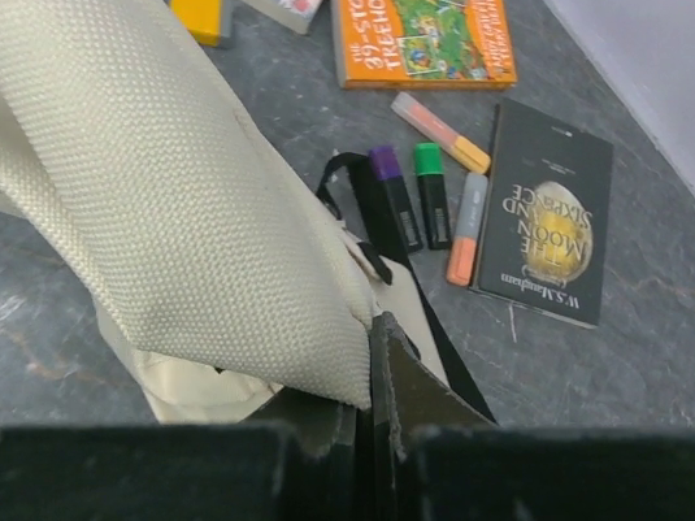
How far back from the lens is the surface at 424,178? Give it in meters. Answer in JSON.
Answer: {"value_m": 0.544}
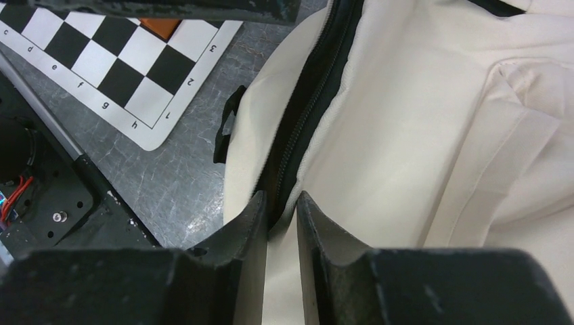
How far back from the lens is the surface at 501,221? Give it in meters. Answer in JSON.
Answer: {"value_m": 0.180}
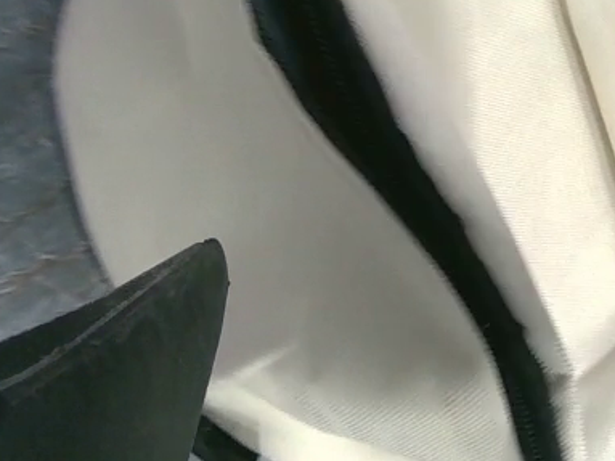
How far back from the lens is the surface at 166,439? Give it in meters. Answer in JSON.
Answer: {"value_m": 0.124}
